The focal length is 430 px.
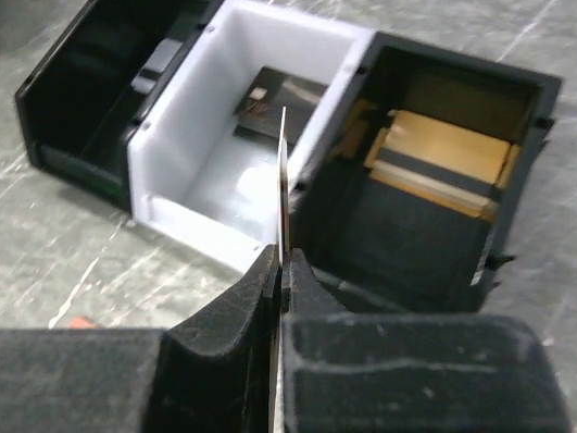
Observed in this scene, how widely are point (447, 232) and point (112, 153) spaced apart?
294mm

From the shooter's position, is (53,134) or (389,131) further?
(53,134)

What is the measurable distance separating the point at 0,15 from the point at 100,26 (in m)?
0.230

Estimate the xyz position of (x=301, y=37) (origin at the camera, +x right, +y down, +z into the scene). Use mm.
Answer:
(10, -133, 314)

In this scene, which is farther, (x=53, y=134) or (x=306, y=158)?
(x=53, y=134)

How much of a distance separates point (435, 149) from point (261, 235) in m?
0.147

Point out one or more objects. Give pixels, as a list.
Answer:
- card [285, 180]

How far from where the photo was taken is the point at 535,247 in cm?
28.8

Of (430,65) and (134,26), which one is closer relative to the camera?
(430,65)

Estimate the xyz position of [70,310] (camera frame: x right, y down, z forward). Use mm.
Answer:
(-175, 75, 347)

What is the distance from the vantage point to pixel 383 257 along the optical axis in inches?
12.06

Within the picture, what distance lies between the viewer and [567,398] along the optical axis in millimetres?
255

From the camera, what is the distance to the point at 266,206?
1.120ft

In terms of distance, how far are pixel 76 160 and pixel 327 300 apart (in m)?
0.315

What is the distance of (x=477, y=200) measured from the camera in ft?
0.975

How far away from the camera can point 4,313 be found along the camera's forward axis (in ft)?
1.178

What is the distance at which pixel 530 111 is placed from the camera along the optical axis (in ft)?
0.825

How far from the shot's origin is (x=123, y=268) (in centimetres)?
35.0
